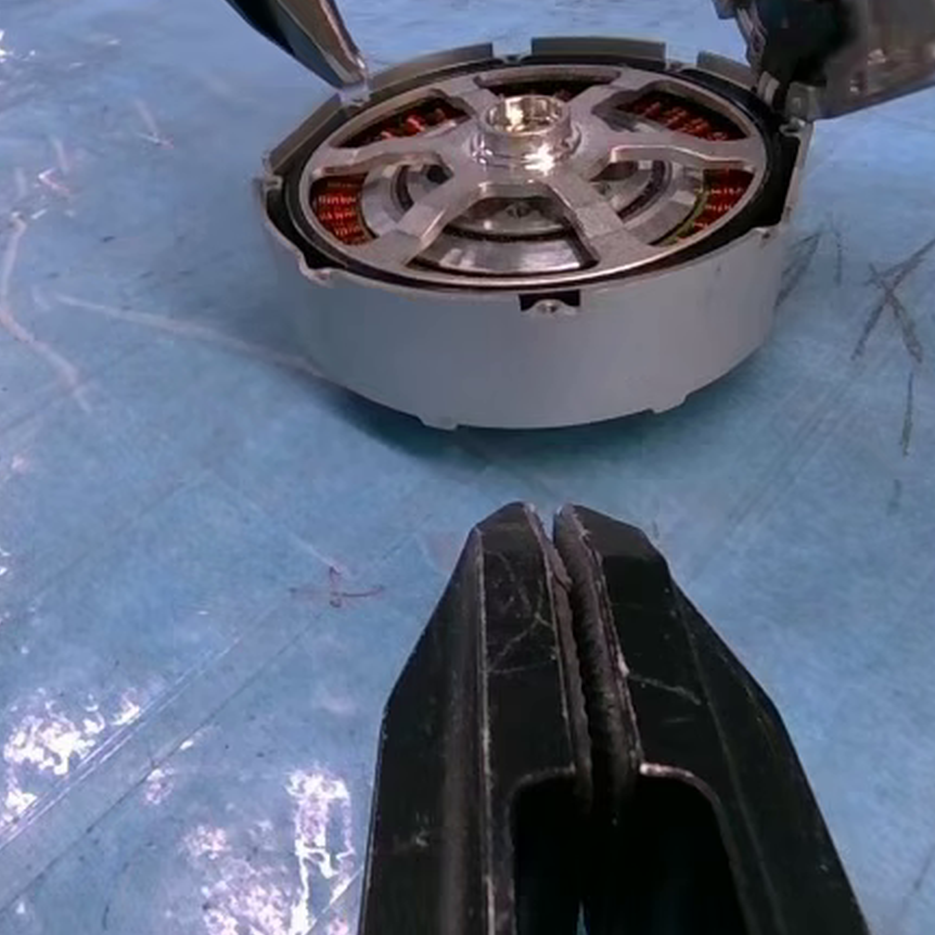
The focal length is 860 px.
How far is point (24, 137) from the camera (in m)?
0.26
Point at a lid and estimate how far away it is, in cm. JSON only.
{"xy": [853, 16], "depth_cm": 13.4}
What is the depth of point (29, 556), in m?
0.14
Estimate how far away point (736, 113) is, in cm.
15.1
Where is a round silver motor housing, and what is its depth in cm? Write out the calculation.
Position in the image: (608, 337)
Opposite edges: (272, 234), (788, 234)
Apparent size = 788 − 272 = 516 px
Real size ≈ 8.0 cm
Depth = focal length × real size / apparent size = 860 × 8.0 / 516 = 13.3 cm
